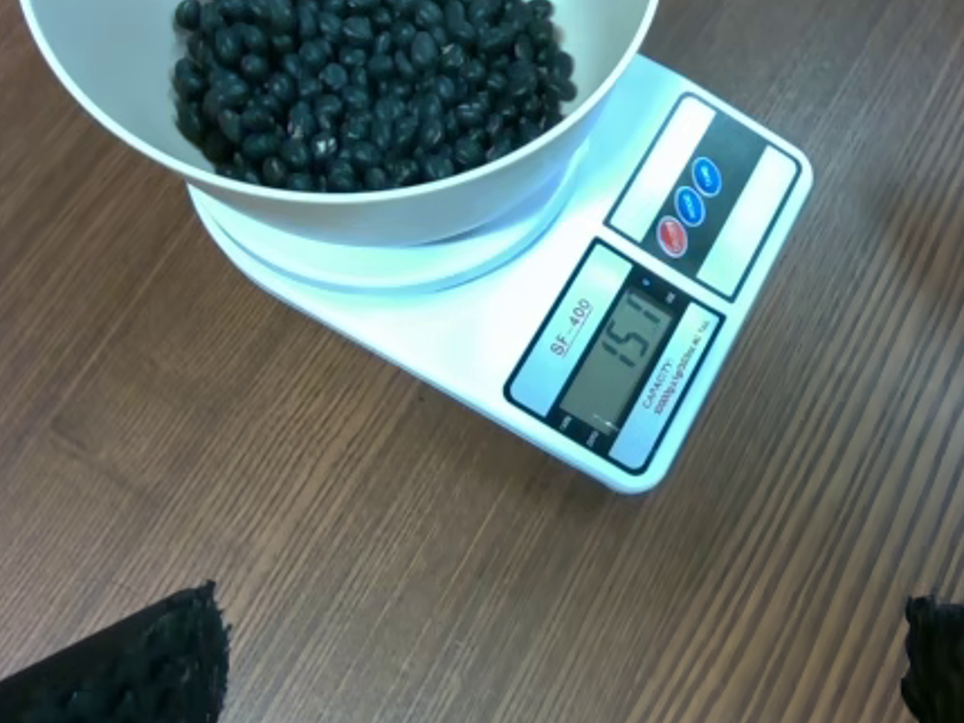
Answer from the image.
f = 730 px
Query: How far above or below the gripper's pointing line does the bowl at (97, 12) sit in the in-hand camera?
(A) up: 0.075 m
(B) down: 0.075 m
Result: A
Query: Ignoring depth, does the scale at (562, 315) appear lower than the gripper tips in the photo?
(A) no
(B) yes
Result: A
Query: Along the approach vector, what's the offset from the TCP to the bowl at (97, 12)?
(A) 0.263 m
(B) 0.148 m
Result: B
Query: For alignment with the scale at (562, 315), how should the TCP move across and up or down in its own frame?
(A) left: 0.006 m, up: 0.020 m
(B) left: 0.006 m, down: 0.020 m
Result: B
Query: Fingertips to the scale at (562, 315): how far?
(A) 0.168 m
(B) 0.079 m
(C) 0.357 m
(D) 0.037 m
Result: A
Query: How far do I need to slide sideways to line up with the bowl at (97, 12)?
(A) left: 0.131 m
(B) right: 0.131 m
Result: A
